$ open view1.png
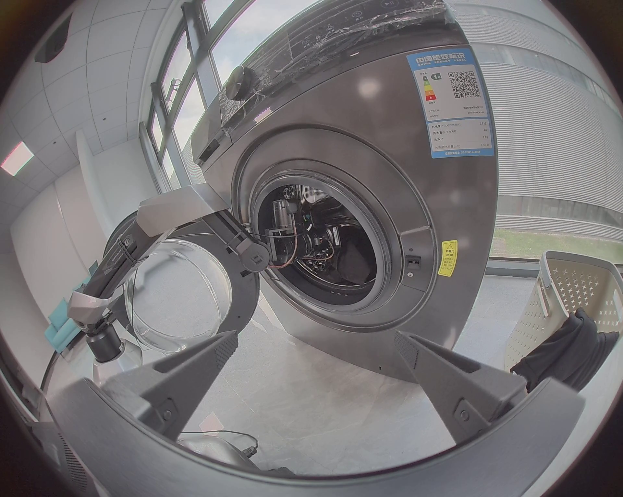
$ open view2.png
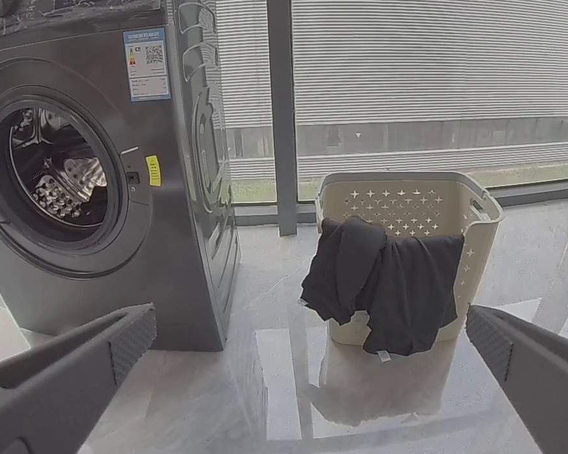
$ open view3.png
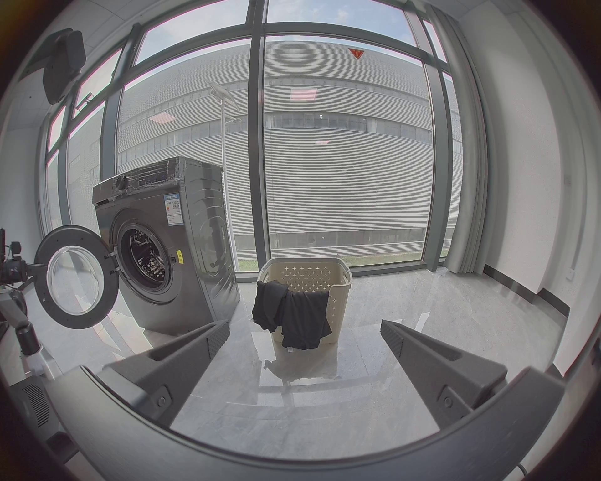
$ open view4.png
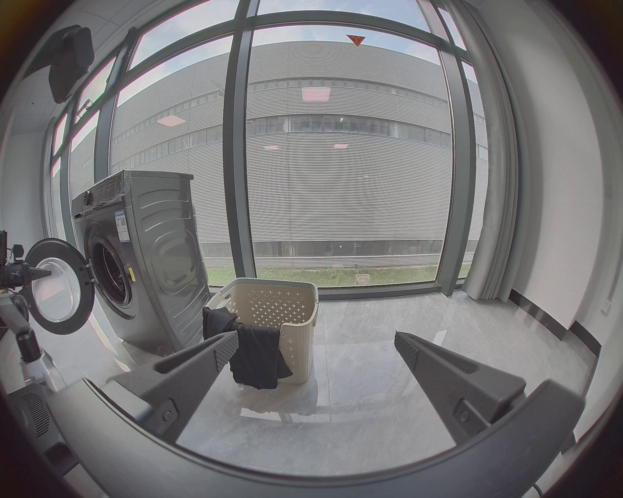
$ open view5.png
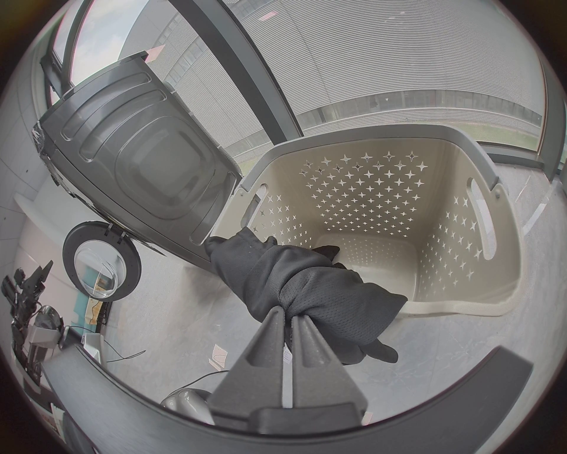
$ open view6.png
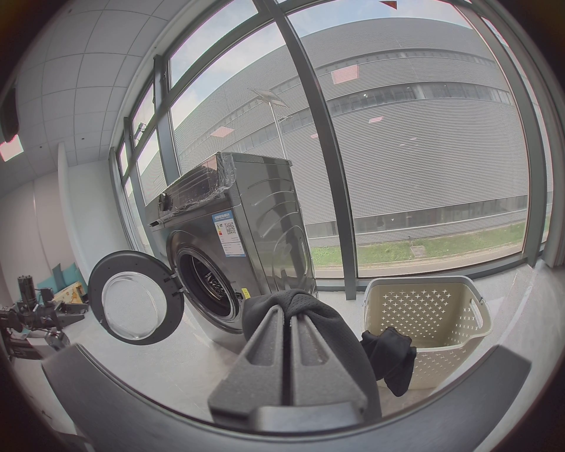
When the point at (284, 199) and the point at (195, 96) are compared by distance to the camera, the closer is the point at (284, 199).
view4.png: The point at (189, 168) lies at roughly 36 in from the camera.
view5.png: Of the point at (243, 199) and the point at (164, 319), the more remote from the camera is the point at (164, 319).
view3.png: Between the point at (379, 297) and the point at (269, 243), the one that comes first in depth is the point at (379, 297).
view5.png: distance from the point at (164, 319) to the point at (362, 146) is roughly 48 in
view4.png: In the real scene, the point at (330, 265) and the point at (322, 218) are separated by 13 in, point to point.
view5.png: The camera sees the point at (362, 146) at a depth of 9 in.
